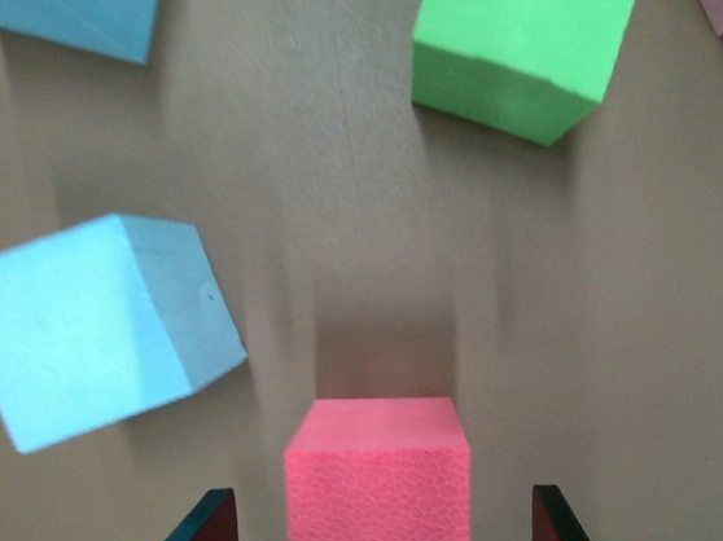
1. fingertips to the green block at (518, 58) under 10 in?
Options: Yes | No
Yes
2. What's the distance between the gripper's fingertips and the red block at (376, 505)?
5 mm
